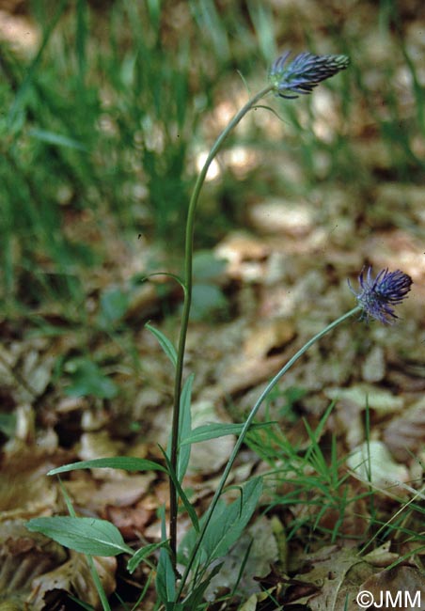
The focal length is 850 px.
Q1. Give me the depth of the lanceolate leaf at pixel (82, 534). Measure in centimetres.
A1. About 44.4 cm.

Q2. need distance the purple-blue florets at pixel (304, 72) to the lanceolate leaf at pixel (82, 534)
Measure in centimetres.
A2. About 25.9 cm.

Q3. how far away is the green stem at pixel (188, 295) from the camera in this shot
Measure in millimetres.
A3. About 420 mm.

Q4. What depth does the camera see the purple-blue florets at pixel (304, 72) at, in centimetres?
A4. About 40.2 cm.

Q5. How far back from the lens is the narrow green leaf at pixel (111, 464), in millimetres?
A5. About 416 mm.

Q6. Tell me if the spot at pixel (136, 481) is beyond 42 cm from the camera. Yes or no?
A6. Yes.

